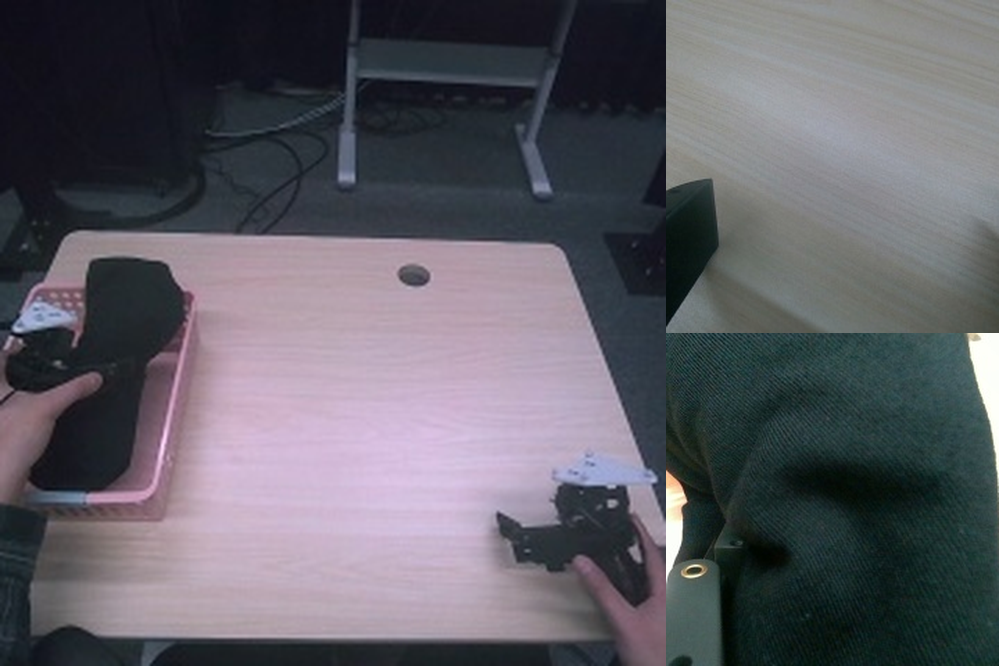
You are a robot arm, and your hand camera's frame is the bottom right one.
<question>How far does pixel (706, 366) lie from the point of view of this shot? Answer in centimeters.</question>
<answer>About 6.7 cm from the camera.</answer>
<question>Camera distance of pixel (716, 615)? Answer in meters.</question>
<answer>Depth: 0.062 m.</answer>
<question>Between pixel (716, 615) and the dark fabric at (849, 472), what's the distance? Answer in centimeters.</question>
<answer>Around 4.1 cm.</answer>
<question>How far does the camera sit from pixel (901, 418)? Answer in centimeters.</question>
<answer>Approximately 5.8 cm.</answer>
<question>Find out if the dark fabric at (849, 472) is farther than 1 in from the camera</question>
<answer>Yes</answer>
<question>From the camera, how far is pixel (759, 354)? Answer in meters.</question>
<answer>The depth is 0.064 m.</answer>
